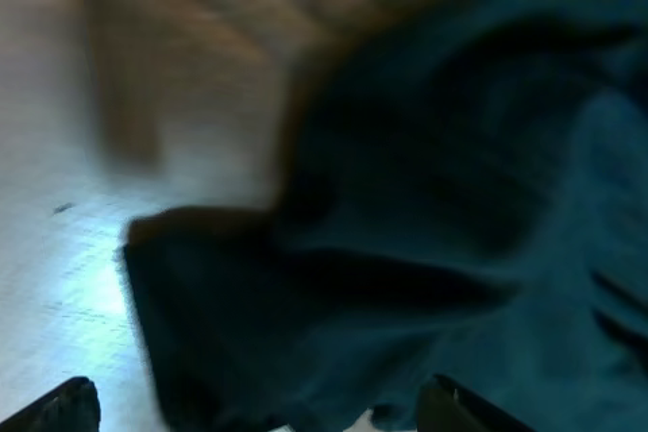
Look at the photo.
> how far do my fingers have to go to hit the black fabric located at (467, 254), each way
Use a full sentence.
The three-part move needed to put the fingertips on the black fabric located at (467, 254) is 0.063 m to the right, 0.011 m up and 0.046 m forward.
